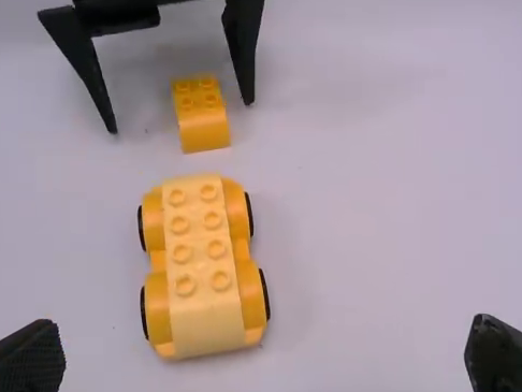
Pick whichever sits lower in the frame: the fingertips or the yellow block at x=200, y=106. The fingertips
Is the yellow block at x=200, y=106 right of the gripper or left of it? Left
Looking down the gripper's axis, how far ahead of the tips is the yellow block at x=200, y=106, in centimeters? About 20.1 cm
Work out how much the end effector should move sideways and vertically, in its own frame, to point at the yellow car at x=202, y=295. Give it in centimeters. Left: 2.7 cm; down: 5.3 cm
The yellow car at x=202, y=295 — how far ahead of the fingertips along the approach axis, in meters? About 0.078 m
